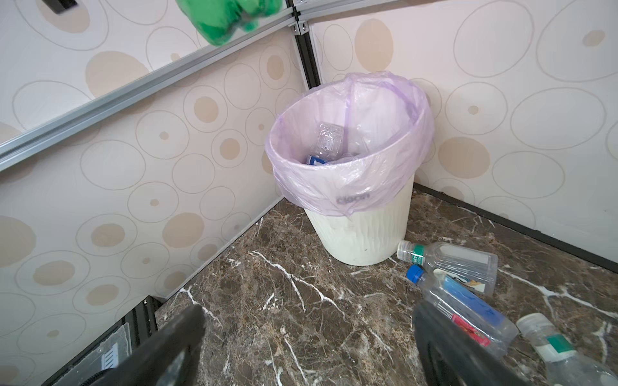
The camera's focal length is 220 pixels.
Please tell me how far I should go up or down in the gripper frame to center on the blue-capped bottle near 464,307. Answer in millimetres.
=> down 228 millimetres
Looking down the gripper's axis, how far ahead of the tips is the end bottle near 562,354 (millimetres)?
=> 101 millimetres
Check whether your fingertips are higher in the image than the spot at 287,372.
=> yep
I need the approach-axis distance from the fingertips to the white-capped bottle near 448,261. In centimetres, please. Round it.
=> 24 centimetres
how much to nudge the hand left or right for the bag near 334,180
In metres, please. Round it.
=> right 0.04 metres
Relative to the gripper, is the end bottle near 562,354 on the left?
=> nope
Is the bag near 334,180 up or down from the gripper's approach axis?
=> down
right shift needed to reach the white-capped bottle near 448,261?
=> yep
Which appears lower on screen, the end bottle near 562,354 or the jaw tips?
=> the end bottle near 562,354
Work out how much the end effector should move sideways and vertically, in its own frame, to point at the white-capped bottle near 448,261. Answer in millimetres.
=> right 261 millimetres, down 200 millimetres
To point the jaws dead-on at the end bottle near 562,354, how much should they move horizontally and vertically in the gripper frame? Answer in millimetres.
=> right 344 millimetres, down 229 millimetres
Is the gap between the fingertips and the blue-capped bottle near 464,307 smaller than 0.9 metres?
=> yep
